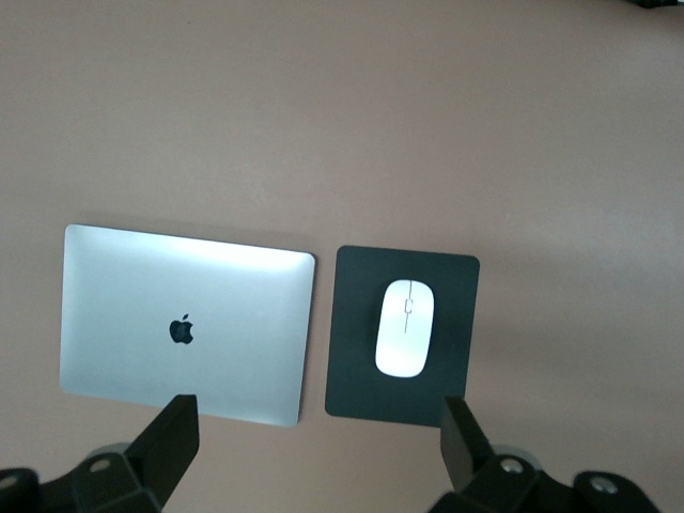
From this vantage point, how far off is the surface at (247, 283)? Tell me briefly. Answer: I'd estimate 48.4 cm.
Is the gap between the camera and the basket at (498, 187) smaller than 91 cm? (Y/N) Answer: I can't tell, because I don't see any basket.
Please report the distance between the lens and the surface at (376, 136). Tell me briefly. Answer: The camera is 46.8 cm from the surface at (376, 136).
